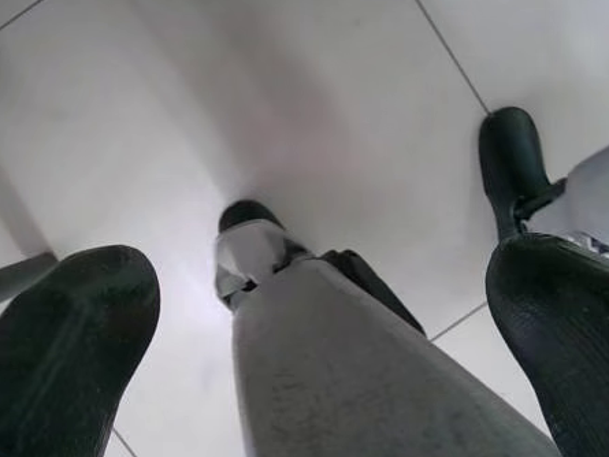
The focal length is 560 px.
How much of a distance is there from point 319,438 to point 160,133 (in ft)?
1.630

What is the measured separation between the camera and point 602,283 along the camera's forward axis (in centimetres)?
7.5

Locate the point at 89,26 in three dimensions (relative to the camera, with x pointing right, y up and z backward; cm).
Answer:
(-21.9, 20.6, -55.4)

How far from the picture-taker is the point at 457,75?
0.605 m

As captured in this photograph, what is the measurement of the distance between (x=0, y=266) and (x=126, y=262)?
0.559 meters

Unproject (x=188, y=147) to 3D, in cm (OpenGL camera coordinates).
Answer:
(-12.2, 8.6, -58.0)

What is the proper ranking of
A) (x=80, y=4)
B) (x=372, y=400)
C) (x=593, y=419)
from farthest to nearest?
(x=80, y=4), (x=372, y=400), (x=593, y=419)

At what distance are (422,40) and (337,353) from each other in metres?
0.517

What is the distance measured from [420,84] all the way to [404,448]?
53.7 cm

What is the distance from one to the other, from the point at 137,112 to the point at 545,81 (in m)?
0.442

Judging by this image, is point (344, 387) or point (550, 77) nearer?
point (344, 387)

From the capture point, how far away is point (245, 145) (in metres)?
0.587

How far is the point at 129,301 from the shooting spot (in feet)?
0.288

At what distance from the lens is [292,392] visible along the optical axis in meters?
0.145

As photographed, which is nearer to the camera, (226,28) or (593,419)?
(593,419)

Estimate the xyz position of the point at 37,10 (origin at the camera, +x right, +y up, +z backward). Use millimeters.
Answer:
(-270, 221, -546)

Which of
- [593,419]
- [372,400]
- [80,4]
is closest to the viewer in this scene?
[593,419]

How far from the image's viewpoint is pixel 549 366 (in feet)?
0.272

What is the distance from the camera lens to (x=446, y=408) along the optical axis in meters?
0.119

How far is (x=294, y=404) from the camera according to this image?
0.139 metres

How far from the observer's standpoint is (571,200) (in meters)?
0.518

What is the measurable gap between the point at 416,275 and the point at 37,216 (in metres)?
0.412

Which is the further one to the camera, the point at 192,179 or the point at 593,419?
the point at 192,179
